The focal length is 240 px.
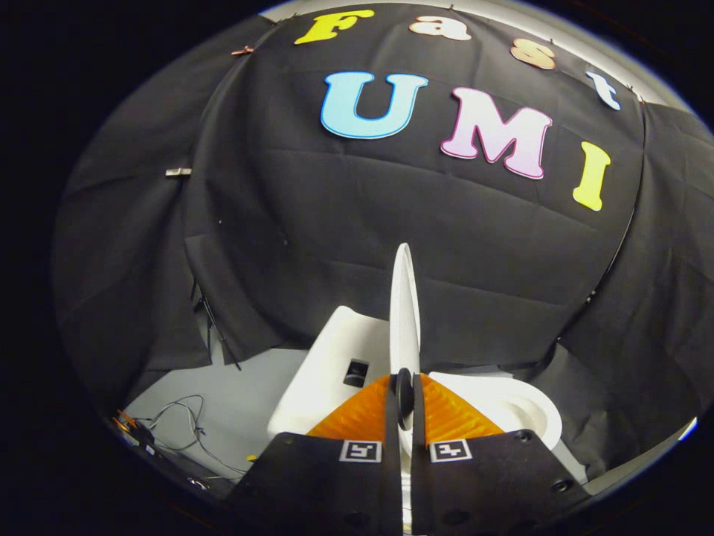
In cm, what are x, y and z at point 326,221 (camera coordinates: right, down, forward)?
(-11.1, -18.7, 83.2)

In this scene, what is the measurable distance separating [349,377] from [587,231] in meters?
0.996

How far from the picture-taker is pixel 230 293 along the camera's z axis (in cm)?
106.6

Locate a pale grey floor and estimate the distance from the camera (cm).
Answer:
[237, 402], 83.2 cm

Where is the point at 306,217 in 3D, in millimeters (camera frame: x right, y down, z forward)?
(-191, -206, 843)

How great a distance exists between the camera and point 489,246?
2.406 ft

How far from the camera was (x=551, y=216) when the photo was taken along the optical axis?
617 mm

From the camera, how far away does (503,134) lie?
548mm

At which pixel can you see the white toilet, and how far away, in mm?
(341,357), 437 mm

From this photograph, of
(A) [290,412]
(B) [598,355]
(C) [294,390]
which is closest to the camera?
(A) [290,412]

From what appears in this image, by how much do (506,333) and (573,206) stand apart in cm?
69.7

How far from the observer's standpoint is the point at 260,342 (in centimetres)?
119.9

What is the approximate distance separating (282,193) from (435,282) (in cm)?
68.7

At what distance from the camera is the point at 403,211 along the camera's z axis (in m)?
0.753

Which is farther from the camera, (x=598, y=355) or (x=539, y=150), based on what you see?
(x=598, y=355)

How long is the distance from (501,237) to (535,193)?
22.6 centimetres

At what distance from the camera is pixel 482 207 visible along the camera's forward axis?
681mm

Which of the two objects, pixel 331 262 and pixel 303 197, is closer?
pixel 303 197

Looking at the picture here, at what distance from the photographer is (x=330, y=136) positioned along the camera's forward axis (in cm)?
69.1
